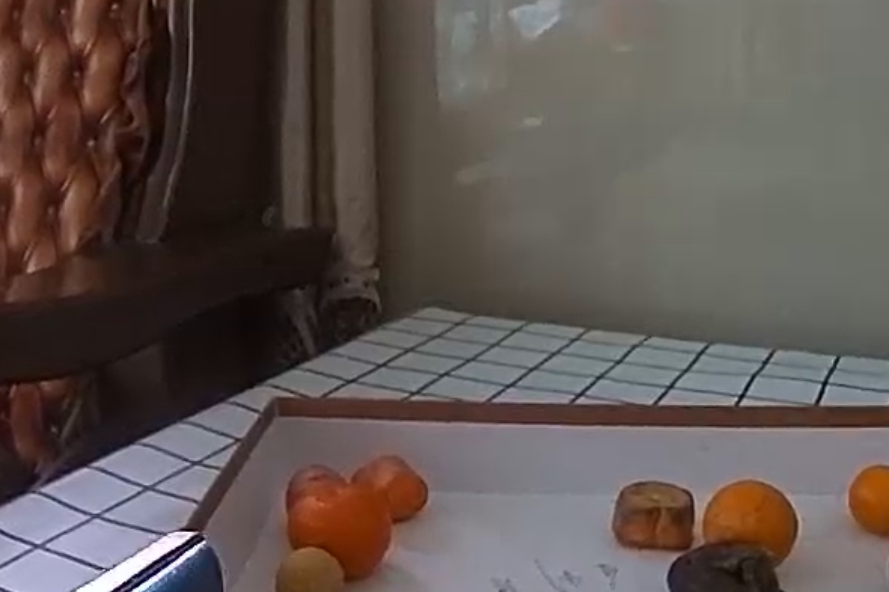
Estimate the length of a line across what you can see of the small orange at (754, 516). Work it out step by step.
True size ≈ 3.9 cm
Edge pixels: (707, 503), (797, 529)
Size in pixels = √((797 − 707)² + (529 − 503)²) = 94 px
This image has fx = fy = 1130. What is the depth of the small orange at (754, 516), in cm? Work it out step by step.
Distance = focal length × true size ÷ size in pixels = 1130 × 3.9 ÷ 94 = 46.9 cm
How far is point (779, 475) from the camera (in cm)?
54.0
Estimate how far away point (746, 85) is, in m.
0.823
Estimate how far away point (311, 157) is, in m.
0.901
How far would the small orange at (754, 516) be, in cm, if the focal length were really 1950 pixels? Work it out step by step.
Distance = focal length × true size ÷ size in pixels = 1950 × 3.9 ÷ 94 = 80.9 cm
